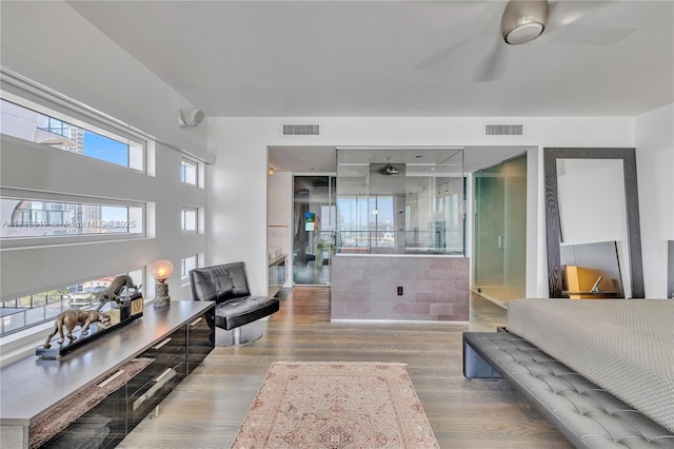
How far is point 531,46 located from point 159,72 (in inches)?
128

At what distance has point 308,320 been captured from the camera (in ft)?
12.3

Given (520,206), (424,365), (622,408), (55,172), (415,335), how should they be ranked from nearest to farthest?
(622,408) → (55,172) → (424,365) → (415,335) → (520,206)

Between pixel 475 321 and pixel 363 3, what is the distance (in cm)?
389

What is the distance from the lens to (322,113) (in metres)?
3.55

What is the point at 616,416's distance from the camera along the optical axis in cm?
130

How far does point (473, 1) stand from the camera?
1696 mm

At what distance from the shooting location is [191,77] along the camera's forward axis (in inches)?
105

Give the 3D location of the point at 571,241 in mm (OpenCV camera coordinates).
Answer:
(3079, 228, 3566)

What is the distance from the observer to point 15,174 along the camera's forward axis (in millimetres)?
1450

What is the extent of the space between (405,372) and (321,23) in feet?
9.45

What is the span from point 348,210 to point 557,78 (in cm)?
273

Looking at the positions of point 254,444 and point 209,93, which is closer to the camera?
point 254,444

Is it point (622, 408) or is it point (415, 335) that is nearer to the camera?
point (622, 408)

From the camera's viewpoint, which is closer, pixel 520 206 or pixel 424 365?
pixel 424 365

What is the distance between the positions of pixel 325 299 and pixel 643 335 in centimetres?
384

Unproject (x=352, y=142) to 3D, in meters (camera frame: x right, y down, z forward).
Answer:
(0.21, -1.12, 3.71)

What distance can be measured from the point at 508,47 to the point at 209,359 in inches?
150

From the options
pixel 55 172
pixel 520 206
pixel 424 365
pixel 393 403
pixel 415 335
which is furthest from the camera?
pixel 520 206

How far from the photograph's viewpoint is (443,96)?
9.87 feet

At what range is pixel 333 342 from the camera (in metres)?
3.09

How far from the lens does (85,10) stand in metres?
1.79

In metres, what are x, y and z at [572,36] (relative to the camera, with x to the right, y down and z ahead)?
(1.75, -1.40, 2.02)
